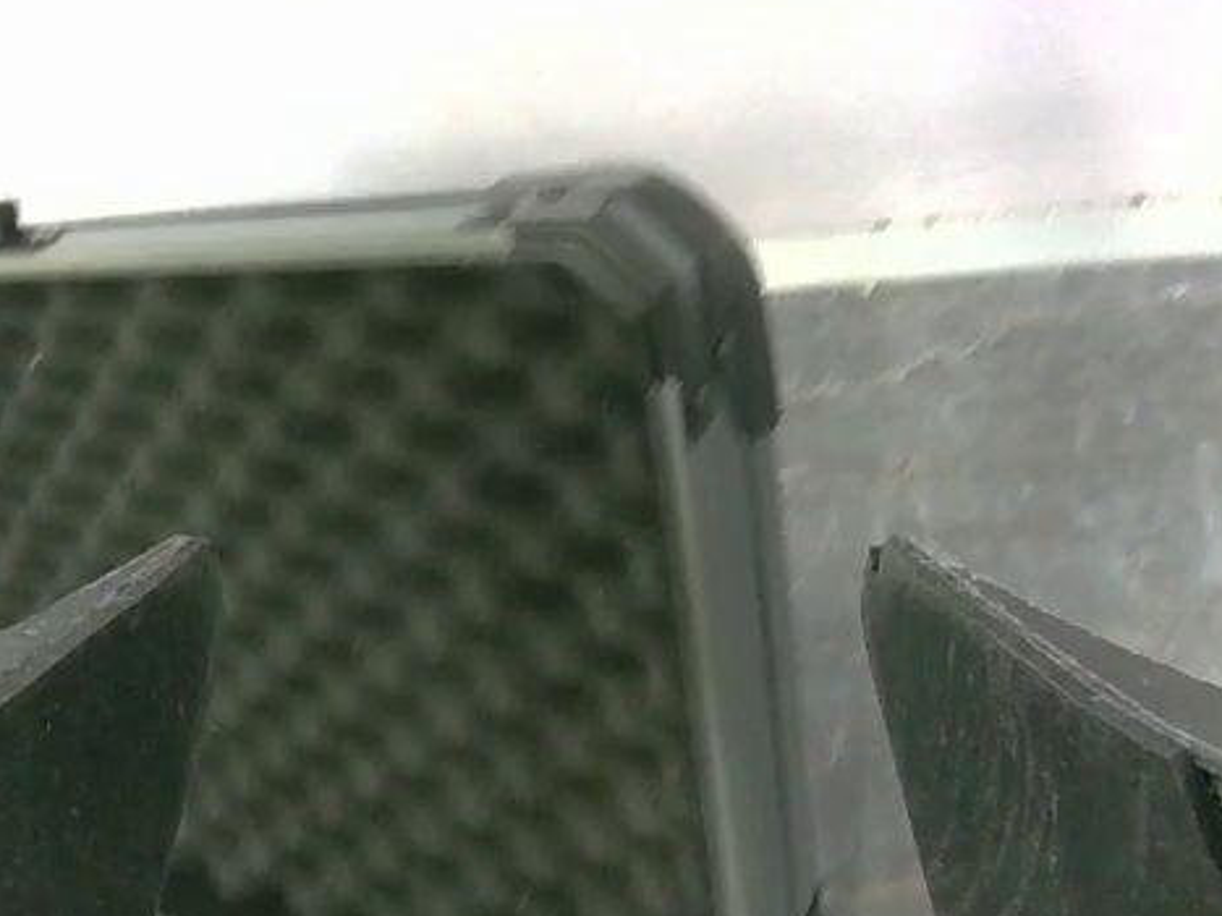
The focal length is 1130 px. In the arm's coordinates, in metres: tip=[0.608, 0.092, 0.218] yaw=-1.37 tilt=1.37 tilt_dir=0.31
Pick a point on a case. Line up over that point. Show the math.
Case: pixel (422, 393)
Where the gripper would land: (698, 663)
Gap right in the picture: about -0.046 m
Gap up in the picture: about 0.054 m
Picture right, in the arm's axes = (cos(yaw), sin(yaw)) = (cos(-1.37), sin(-1.37)) = (0.199, -0.980)
Picture up, in the arm's axes = (-sin(yaw), cos(yaw)) = (0.980, 0.199)
Move = gap right * picture right + gap up * picture up = -0.046 * (0.199, -0.980) + 0.054 * (0.980, 0.199) = (0.044, 0.056) m
New position = tip + move = (0.608, 0.092) + (0.044, 0.056) = (0.652, 0.148) m
Distance to move = sqrt(0.044^2 + 0.056^2) = 0.071 m
Lined up already (within 0.02 m)? 0.071 >= 0.02, so no
